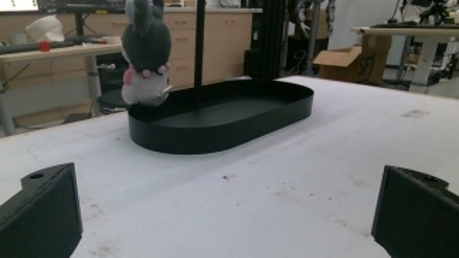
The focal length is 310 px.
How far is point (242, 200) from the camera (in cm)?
24.5
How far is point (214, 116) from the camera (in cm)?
44.6
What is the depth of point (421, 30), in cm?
161.1
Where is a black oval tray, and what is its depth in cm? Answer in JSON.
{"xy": [211, 116], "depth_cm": 44.6}
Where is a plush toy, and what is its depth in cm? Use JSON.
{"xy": [146, 36], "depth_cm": 33.8}
